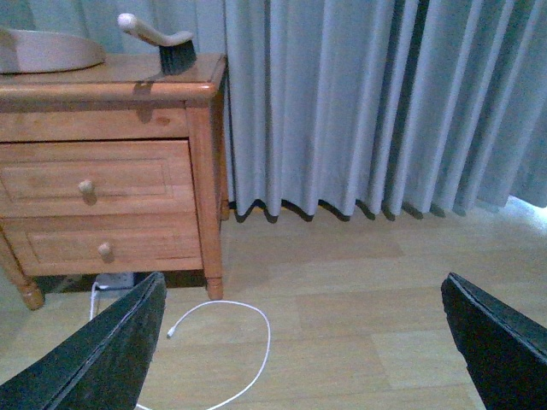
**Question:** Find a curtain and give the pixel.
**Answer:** <367, 102>

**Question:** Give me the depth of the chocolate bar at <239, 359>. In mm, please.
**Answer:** Not visible

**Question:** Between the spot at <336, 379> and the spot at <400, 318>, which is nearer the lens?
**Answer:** The spot at <336, 379>

